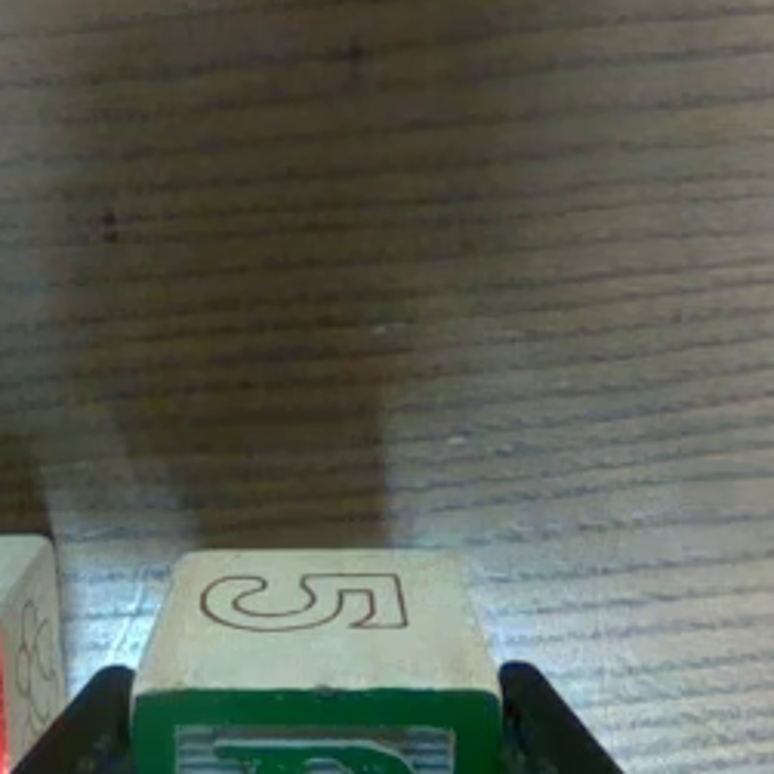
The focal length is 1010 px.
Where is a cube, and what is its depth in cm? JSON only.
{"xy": [319, 683], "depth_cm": 7.9}
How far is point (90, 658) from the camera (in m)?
0.136
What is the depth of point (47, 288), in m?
0.130
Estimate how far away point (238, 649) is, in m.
0.084
